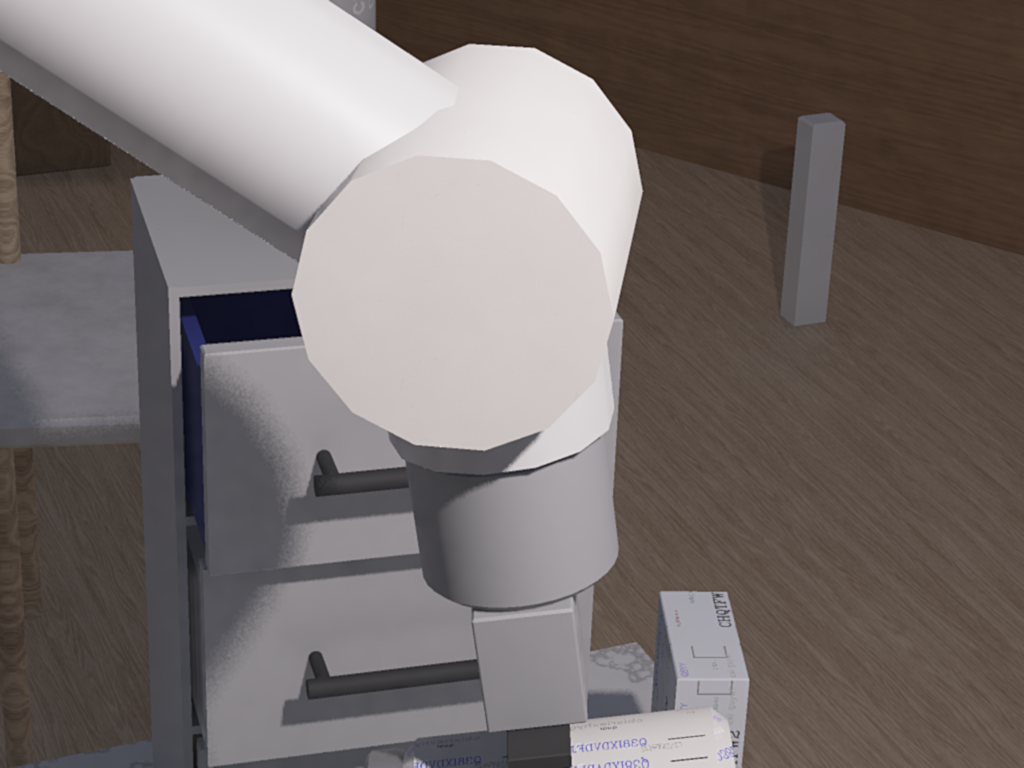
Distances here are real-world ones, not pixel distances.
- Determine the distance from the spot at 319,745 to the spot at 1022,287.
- 2.70 meters
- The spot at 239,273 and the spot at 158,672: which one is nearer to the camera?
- the spot at 239,273
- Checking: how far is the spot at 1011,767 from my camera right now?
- 2.64 meters
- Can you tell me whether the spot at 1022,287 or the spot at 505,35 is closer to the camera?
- the spot at 1022,287
